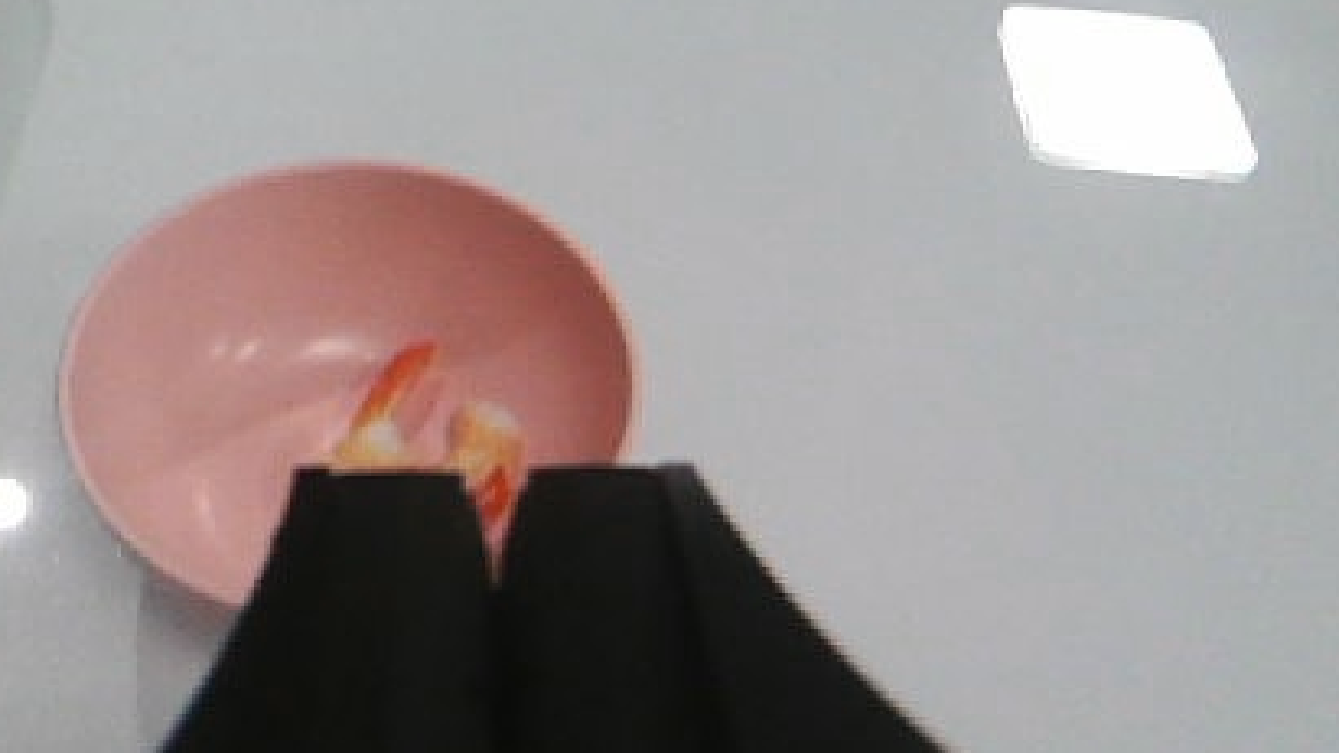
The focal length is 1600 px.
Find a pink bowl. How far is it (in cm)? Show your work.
Location: (232, 337)
Edges: (73, 455), (584, 260)
Apparent size = sqrt((584 - 73)^2 + (455 - 260)^2) = 547 px
Physical size: about 13.2 cm
Depth = focal length * physical size / apparent size = 1600 * 13.2 / 547 = 38.6 cm
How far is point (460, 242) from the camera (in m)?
0.42
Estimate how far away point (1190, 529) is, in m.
0.42
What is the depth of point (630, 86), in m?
0.53
